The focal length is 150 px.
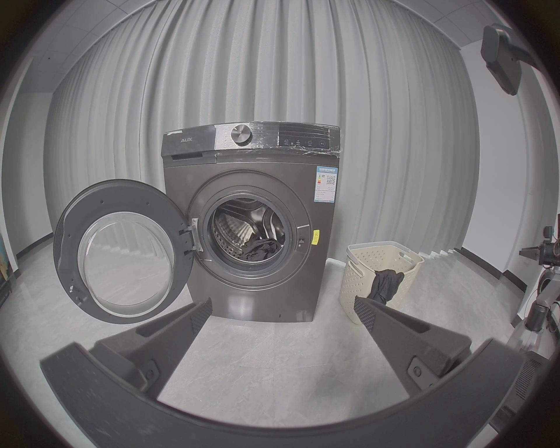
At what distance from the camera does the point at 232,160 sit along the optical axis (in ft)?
1.397

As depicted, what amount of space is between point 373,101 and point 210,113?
3.620ft

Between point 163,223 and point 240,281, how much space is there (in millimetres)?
358

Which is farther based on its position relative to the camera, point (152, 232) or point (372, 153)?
point (372, 153)

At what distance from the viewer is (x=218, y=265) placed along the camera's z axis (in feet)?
1.831

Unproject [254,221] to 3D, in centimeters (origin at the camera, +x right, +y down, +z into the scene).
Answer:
(-13.6, -0.8, 80.7)

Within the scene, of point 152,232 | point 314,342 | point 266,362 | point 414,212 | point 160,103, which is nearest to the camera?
point 152,232

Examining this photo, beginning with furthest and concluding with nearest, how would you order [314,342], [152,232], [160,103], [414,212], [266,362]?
[414,212] > [160,103] > [314,342] > [266,362] > [152,232]

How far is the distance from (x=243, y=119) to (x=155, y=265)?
91.0cm

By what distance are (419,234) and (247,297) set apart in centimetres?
157.6

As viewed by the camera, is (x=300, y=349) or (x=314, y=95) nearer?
(x=300, y=349)

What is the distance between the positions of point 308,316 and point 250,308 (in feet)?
0.906

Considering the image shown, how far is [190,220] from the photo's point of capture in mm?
503

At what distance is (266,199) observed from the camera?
47.0 cm

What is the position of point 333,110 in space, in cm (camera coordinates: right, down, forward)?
(34.5, -72.7, 80.3)

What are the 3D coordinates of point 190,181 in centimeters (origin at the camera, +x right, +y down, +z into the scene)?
(-29.7, -13.8, 45.0)

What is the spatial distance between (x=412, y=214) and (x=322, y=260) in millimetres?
1128

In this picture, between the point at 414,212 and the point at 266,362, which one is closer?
the point at 266,362

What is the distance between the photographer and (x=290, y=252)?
534 millimetres

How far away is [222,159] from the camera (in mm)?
424

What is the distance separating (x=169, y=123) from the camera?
79.3 centimetres

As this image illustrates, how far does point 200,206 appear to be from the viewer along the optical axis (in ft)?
1.605

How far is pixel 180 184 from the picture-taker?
0.453 m
